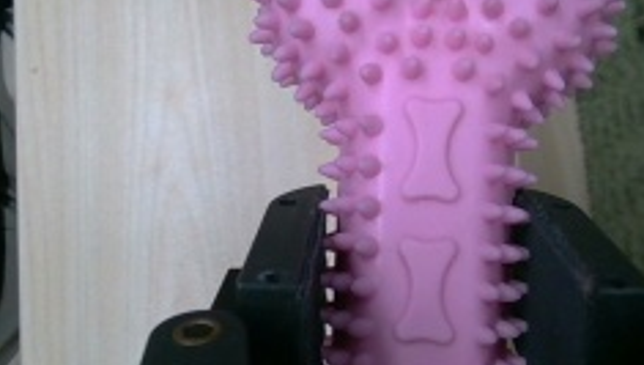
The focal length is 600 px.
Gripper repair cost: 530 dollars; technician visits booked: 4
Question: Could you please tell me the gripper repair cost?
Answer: 530 dollars

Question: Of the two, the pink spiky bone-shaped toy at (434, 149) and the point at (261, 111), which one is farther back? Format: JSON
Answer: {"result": "point at (261, 111)"}

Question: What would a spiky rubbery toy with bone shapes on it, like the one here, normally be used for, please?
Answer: For a dog to chew and play with.

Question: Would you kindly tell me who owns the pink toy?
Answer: I'm afraid the photo can't tell me who owns the pink toy.

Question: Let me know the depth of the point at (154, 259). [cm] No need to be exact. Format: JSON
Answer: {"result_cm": 25}

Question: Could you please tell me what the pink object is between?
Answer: The pink object is between the two black jaws of the gripper.

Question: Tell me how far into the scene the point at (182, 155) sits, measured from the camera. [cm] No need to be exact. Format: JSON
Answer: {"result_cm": 25}

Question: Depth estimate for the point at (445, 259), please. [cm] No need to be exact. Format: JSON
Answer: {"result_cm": 7}

